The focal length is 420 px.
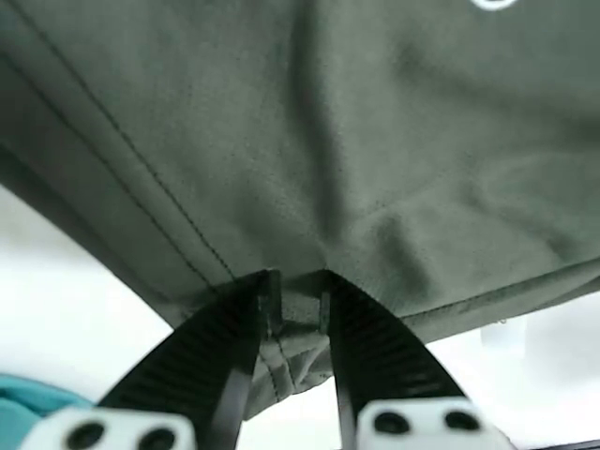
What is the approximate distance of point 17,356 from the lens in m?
0.140

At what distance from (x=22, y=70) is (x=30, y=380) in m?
0.112

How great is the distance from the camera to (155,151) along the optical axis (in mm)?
101

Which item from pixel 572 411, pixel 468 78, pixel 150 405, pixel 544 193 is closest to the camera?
pixel 150 405

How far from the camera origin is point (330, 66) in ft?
0.311

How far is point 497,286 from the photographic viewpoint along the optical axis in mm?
141

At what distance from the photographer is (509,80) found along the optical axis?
0.346ft

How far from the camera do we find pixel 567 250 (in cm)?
13.5

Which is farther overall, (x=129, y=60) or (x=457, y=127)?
(x=457, y=127)

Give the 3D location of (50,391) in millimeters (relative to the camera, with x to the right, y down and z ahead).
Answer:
(-89, 59, 151)

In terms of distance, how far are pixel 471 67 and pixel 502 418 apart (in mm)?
188

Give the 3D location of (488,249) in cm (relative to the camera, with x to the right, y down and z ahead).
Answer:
(5.9, 0.7, 13.3)

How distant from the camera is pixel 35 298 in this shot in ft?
0.408

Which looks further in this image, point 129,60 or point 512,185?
point 512,185

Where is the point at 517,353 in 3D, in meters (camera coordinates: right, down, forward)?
(0.089, 0.052, 0.175)

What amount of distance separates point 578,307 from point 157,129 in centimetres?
16.2

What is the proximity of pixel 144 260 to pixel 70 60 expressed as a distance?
0.174 feet

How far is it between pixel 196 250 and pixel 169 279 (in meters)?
0.013

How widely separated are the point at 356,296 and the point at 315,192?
0.099 feet

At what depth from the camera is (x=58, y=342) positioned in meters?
0.138

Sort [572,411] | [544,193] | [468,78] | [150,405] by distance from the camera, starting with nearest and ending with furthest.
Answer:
1. [150,405]
2. [468,78]
3. [544,193]
4. [572,411]

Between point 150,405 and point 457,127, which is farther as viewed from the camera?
point 457,127

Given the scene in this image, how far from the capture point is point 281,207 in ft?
0.373
